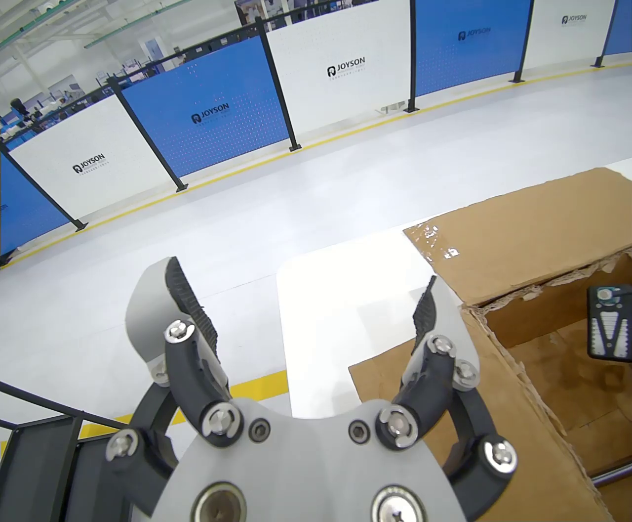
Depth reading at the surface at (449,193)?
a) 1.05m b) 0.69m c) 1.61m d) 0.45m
c
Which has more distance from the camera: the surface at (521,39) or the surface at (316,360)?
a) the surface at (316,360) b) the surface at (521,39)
b
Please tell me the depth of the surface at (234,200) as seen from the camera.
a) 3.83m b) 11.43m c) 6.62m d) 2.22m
d
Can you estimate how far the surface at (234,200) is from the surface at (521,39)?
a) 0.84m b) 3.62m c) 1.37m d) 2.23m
b
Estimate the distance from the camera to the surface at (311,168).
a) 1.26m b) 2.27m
b
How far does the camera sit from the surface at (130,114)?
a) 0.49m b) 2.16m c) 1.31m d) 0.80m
b
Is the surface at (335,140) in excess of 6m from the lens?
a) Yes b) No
b
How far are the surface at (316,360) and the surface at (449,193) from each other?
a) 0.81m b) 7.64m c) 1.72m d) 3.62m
c
